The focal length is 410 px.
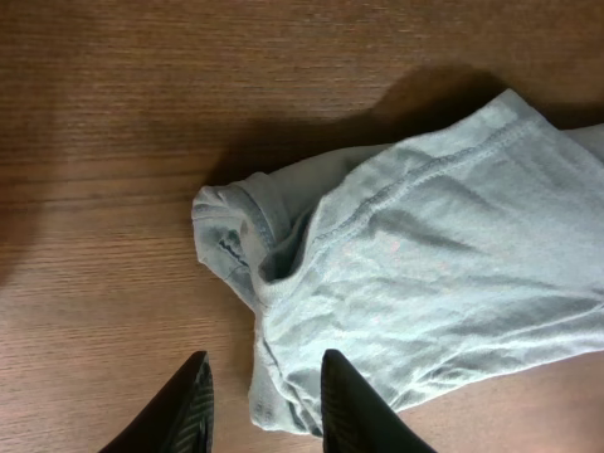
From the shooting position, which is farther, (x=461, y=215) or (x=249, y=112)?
(x=461, y=215)

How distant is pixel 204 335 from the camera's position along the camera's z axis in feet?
0.66

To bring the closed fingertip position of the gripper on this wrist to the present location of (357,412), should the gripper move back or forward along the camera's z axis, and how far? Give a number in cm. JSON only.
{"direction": "back", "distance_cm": 2.9}

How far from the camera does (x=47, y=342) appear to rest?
177 millimetres

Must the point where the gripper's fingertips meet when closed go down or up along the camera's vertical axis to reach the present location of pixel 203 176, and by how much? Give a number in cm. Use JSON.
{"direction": "up", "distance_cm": 5.4}

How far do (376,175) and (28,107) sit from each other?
0.13 metres

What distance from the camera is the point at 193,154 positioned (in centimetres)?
16.1

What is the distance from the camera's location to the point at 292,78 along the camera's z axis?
6.30 inches

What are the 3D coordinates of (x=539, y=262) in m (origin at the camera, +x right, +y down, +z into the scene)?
(0.118, 0.018, 0.213)

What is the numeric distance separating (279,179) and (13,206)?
0.10 meters

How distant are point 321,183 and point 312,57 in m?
0.05

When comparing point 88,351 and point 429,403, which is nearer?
point 88,351

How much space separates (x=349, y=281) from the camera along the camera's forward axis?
0.18 metres

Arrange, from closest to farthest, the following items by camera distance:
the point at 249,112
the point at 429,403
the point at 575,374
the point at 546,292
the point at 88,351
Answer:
the point at 249,112 → the point at 88,351 → the point at 546,292 → the point at 429,403 → the point at 575,374

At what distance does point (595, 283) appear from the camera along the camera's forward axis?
0.23 meters

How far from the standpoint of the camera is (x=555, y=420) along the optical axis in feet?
1.12

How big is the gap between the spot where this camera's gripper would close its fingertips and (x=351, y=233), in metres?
0.08

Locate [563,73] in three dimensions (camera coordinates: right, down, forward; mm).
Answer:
(120, -71, 197)

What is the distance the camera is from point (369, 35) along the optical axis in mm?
162

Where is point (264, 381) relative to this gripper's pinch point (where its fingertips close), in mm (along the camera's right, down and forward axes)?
(-10, 42, 103)

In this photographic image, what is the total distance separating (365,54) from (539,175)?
0.10 metres

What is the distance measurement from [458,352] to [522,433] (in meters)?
0.17

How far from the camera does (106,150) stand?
0.15 metres

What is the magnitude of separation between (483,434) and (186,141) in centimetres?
31.0

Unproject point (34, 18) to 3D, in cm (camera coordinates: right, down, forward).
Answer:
(-8.7, -6.8, 12.6)

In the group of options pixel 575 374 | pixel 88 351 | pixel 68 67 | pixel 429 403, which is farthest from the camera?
pixel 575 374

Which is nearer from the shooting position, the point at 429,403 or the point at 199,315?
the point at 199,315
